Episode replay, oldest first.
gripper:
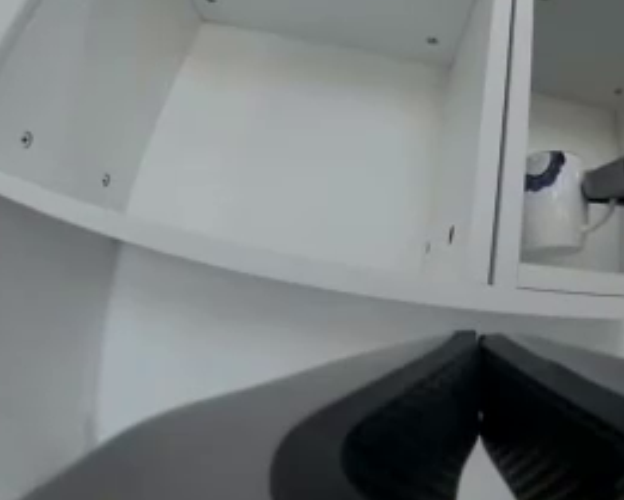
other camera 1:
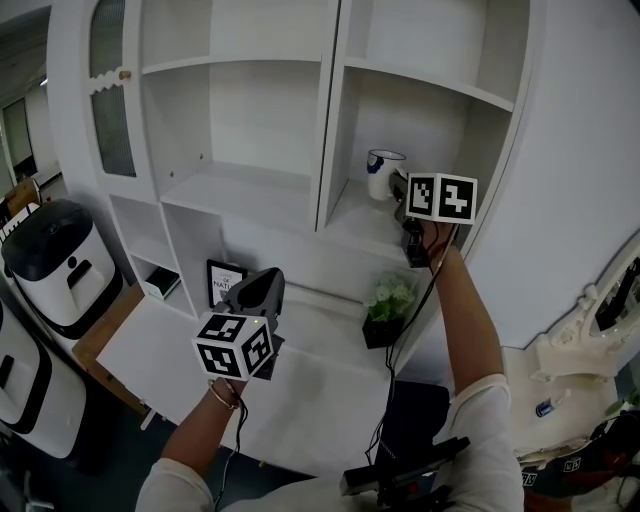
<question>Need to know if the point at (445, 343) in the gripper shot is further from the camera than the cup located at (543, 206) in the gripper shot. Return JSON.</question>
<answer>{"estimate": false}</answer>
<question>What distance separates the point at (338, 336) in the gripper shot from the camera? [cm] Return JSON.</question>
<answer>{"estimate_cm": 45.7}</answer>
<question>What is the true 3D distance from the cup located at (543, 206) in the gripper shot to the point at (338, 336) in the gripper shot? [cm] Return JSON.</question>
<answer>{"estimate_cm": 28.5}</answer>
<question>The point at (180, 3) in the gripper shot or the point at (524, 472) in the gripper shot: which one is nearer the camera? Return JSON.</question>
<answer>{"estimate": "point at (524, 472) in the gripper shot"}</answer>
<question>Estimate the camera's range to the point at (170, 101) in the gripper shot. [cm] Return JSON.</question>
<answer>{"estimate_cm": 51.4}</answer>
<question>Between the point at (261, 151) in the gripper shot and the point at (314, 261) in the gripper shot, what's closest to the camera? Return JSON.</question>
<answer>{"estimate": "point at (314, 261) in the gripper shot"}</answer>
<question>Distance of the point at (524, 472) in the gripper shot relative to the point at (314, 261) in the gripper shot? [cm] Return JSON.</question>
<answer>{"estimate_cm": 14.6}</answer>
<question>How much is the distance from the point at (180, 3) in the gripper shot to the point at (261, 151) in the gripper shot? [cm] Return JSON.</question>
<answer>{"estimate_cm": 23.7}</answer>
